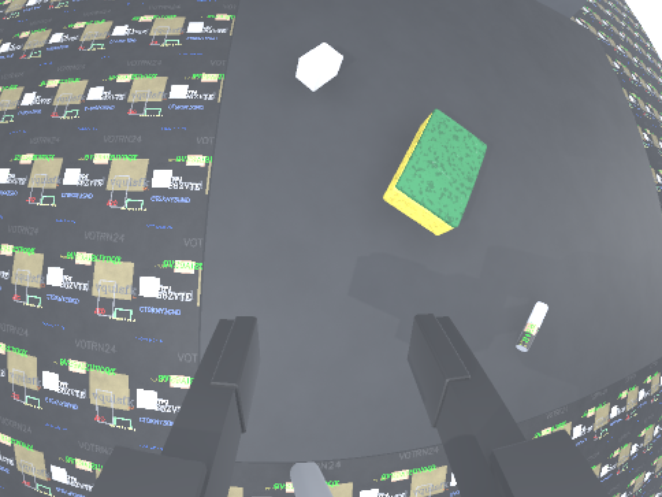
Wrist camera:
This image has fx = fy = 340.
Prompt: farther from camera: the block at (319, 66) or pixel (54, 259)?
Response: pixel (54, 259)

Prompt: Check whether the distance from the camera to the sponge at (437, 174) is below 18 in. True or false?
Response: true

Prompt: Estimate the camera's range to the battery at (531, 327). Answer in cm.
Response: 28.9 cm

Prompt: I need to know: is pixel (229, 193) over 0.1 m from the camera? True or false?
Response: true

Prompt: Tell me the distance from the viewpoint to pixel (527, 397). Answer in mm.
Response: 289 mm

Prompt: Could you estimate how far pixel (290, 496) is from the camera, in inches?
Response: 33.7 in

